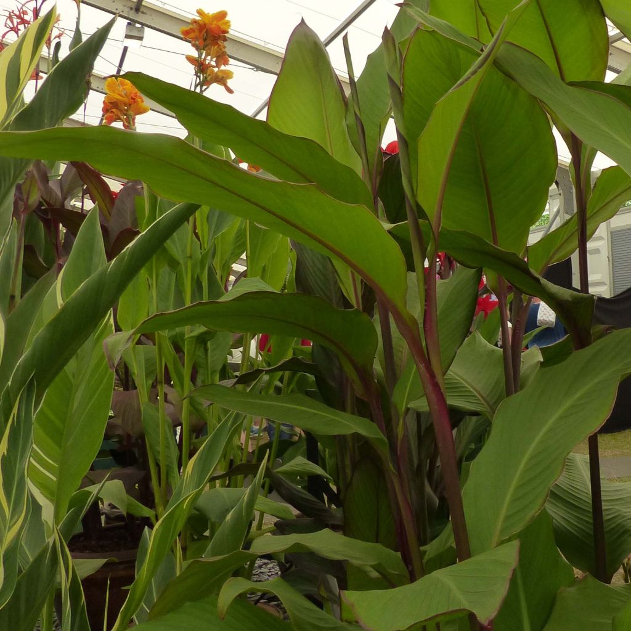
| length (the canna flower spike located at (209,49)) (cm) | 17.4 |
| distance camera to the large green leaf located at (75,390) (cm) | 162.0 |
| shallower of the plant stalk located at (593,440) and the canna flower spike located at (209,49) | plant stalk |
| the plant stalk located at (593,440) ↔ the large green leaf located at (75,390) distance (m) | 0.857 |
